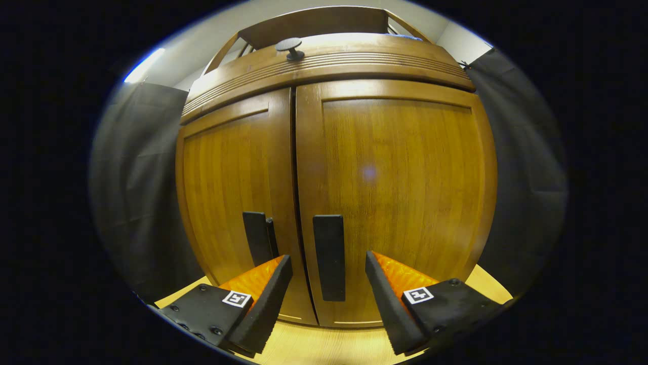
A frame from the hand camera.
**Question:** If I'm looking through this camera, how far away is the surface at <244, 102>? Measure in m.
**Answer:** 0.190

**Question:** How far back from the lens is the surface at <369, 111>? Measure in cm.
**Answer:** 16.5

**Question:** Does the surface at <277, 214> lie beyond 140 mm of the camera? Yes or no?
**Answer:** Yes.

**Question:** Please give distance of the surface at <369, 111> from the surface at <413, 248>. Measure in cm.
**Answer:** 20.4

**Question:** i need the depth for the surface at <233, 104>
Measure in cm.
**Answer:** 19.3

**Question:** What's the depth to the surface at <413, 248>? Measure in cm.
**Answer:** 17.9

